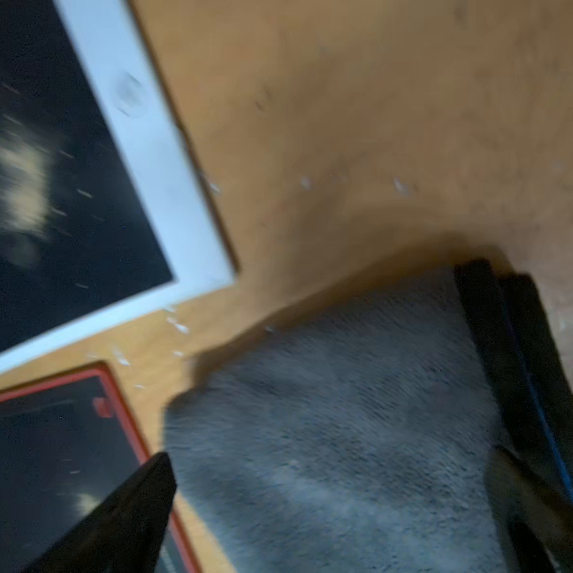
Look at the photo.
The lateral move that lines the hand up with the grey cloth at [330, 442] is 0.4 centimeters to the right.
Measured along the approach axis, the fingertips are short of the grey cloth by 2.3 centimeters.
